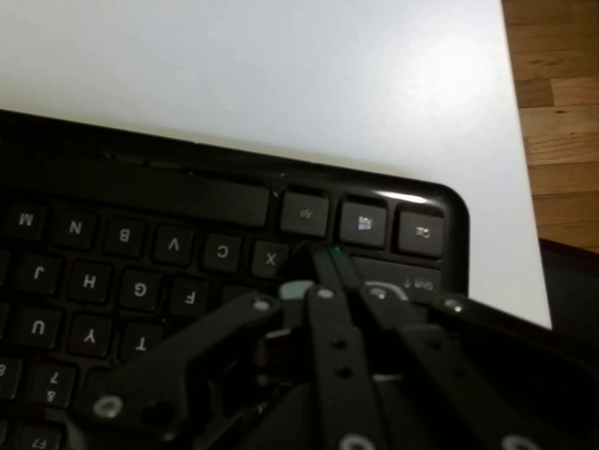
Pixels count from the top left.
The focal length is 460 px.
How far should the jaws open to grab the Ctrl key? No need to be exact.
roughly 0.02m
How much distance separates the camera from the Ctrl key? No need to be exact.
The camera is 0.18m from the Ctrl key.
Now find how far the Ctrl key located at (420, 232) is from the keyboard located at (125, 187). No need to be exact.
I'd say 0.12m.
